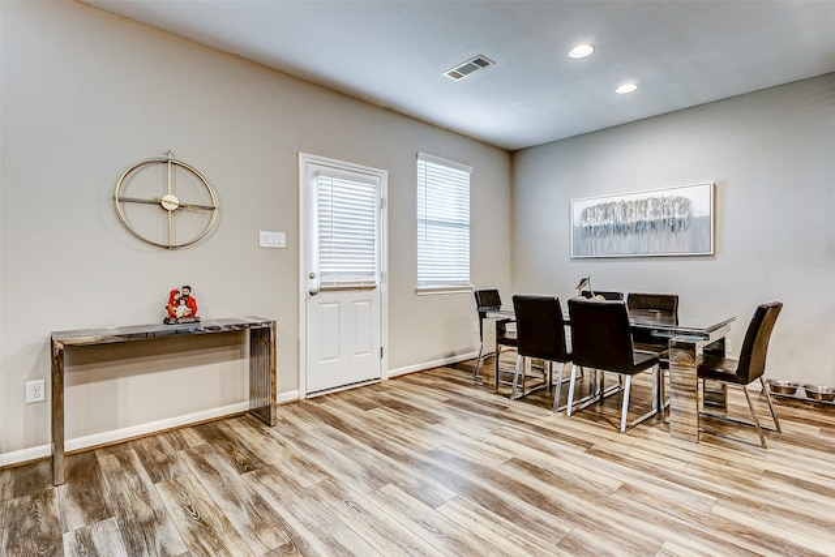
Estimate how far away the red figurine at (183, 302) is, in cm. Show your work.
Endpoints: (184, 285), (184, 321)
True size ~ 24.2 cm
Apparent size = 321 - 285 = 36 px
Focal length ~ 430 px
Distance = focal length * true size / apparent size = 430 * 24.2 / 36 = 289.1 cm
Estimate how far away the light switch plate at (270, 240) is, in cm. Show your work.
Endpoints: (258, 239), (286, 240)
True size ~ 22.2 cm
Apparent size = sqrt((286 - 258)**2 + (240 - 239)**2) = 28 px
Distance = focal length * true size / apparent size = 430 * 22.2 / 28 = 340.9 cm
